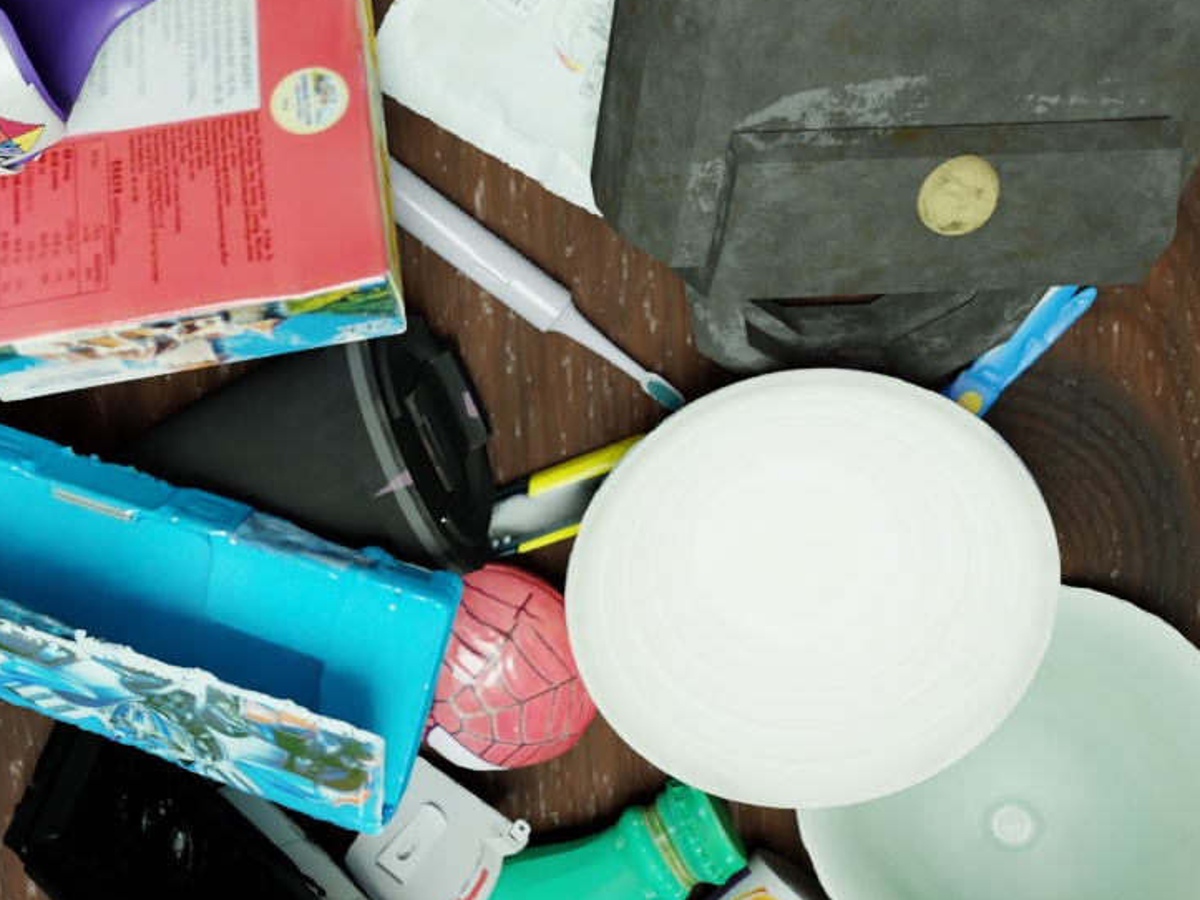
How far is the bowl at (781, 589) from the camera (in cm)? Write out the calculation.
Edge pixels: (563, 589), (1061, 589)
True span ≈ 18.9 cm
Apparent span = 1061 - 563 = 498 px
Focal length ≈ 1520 px
Depth = focal length × true span / apparent span = 1520 × 18.9 / 498 = 57.7 cm
